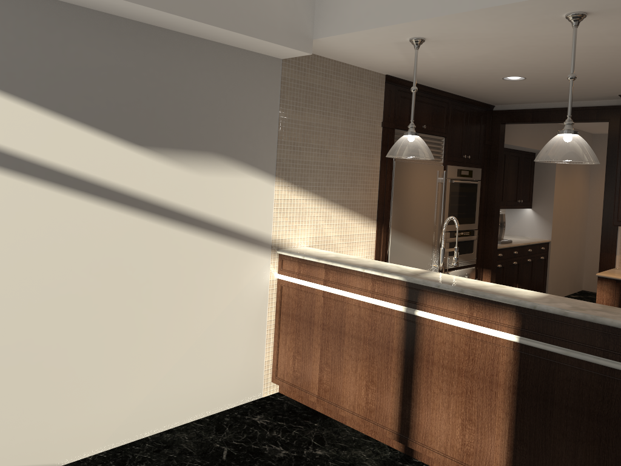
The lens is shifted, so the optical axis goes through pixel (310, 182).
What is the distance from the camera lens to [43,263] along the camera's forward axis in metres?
2.80

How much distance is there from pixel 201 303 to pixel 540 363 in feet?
6.73

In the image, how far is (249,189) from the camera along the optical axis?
375cm

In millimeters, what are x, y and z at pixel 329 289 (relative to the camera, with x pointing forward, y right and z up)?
(3600, 128, -721)

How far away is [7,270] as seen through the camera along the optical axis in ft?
8.77

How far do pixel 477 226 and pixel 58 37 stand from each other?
486 cm

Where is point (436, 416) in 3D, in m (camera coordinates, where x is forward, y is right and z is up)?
(3.04, 0.72, -1.33)

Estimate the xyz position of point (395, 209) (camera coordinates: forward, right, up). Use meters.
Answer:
(5.01, 0.79, -0.25)

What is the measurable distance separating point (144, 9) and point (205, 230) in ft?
4.64

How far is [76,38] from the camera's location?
112 inches

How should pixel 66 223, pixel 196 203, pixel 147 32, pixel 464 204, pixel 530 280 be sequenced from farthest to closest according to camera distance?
pixel 530 280, pixel 464 204, pixel 196 203, pixel 147 32, pixel 66 223

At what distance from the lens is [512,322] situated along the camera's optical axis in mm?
2751

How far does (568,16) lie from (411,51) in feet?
4.00

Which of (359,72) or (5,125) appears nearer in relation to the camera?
(5,125)

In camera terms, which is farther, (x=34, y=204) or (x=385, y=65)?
(x=385, y=65)

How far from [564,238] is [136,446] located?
7021mm

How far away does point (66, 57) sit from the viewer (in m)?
2.82

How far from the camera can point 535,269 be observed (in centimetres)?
746

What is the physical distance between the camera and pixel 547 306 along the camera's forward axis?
2.61m

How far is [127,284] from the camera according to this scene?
3138 mm

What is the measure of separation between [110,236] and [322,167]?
5.86ft

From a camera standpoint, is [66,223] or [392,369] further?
[392,369]

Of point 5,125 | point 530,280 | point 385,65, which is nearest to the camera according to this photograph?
point 5,125
